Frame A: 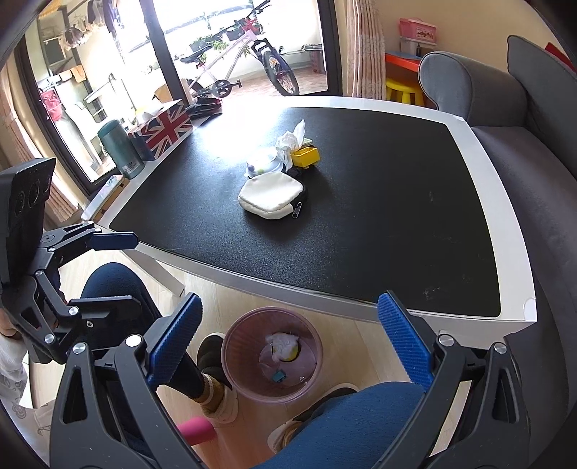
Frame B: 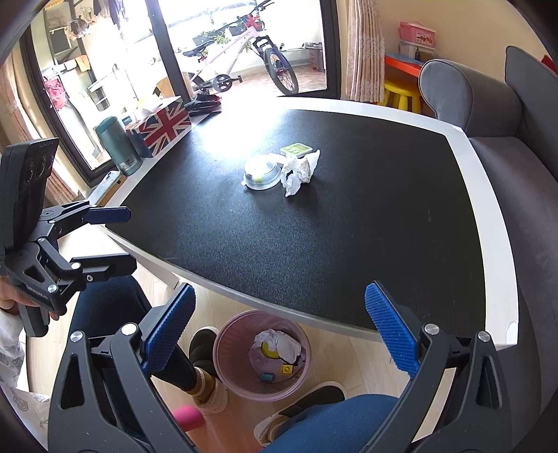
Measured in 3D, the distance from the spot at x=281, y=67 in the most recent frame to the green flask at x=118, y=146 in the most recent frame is 159.0 centimetres.
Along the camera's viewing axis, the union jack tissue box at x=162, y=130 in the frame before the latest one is 46.1 centimetres out.
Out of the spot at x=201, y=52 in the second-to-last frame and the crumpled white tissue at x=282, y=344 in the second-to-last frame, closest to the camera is the crumpled white tissue at x=282, y=344 in the second-to-last frame.
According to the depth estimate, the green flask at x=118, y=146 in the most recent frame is 37.7 centimetres from the camera.
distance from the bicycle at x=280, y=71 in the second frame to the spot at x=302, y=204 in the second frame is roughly 166.3 centimetres
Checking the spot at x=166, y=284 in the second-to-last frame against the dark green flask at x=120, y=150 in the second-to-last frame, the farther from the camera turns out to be the spot at x=166, y=284 in the second-to-last frame.
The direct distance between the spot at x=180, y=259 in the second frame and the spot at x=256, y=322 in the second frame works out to 31.5 centimetres.
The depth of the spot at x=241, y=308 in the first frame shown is 69.2 centimetres.
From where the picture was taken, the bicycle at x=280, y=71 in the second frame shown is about 141.3 centimetres away.
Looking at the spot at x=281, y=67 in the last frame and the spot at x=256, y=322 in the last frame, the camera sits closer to the spot at x=256, y=322 in the last frame.
